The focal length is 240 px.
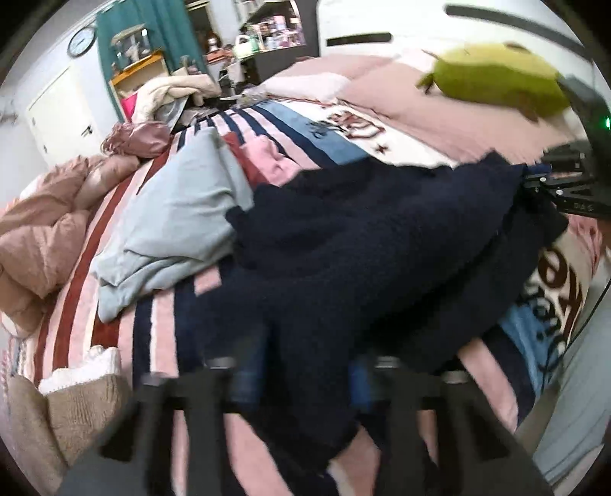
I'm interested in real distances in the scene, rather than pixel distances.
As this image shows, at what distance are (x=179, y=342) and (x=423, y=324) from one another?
23.3 centimetres

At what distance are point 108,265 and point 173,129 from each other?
1.57 m

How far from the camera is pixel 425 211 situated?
13.2 cm

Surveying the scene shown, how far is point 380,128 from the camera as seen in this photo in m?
0.47

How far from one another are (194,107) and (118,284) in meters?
1.73

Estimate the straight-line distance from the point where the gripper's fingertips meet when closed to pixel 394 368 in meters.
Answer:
0.07

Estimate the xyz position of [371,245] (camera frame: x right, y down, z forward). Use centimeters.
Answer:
(3.6, -0.7, 12.4)

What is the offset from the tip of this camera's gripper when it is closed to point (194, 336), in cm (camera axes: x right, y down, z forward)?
(-11.6, 4.8, 8.5)

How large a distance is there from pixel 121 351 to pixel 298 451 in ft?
0.83

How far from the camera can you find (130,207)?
0.976 ft

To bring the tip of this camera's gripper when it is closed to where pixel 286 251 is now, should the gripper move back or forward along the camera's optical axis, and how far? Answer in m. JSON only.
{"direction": "forward", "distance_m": 0.083}

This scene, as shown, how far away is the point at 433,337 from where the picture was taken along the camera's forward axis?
0.14 metres

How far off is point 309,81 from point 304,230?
0.86m

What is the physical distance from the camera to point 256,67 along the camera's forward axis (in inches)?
40.41

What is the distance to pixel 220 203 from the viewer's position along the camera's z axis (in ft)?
0.88

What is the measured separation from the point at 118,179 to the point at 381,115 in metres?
0.92

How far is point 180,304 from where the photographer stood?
24.6cm

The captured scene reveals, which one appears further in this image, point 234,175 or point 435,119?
point 435,119

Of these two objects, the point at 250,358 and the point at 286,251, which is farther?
the point at 286,251

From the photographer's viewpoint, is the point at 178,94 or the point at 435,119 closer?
the point at 435,119

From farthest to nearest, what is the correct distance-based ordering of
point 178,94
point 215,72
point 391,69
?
point 215,72 > point 178,94 > point 391,69

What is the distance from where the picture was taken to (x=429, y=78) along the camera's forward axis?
37.5 cm

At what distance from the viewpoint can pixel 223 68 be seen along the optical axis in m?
1.84

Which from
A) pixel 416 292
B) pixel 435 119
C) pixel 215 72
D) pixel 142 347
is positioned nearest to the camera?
pixel 416 292

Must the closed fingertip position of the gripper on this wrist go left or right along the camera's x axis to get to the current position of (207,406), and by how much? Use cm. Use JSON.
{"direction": "left", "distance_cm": 2.7}

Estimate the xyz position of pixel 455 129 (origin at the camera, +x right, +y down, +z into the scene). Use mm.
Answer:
(278, -237, 317)

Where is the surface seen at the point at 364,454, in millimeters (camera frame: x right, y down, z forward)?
(45, 148, 124)
